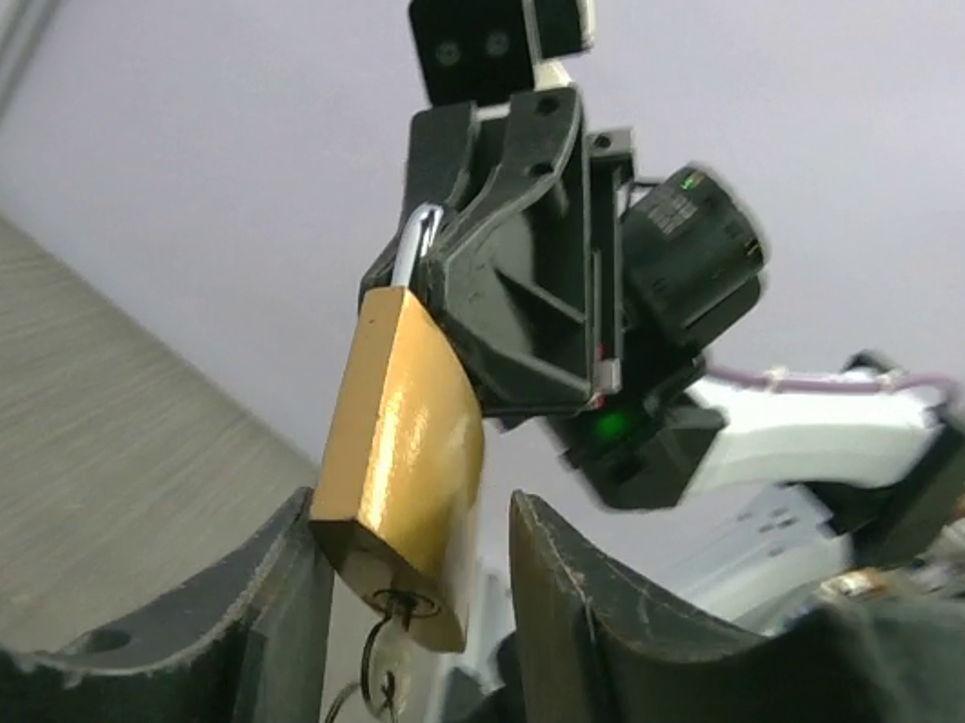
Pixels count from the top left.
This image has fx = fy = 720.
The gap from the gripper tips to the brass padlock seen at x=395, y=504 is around 0.030 m.
